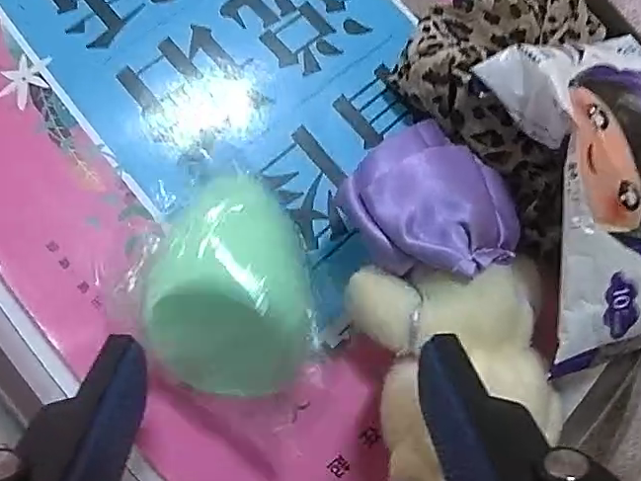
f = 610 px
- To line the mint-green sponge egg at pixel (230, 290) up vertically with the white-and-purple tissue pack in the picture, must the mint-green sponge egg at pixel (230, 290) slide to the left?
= no
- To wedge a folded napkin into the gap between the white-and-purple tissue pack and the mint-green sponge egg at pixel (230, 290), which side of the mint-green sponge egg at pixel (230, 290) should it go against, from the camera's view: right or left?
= right
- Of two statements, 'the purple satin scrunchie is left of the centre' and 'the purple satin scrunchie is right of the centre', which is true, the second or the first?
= the second
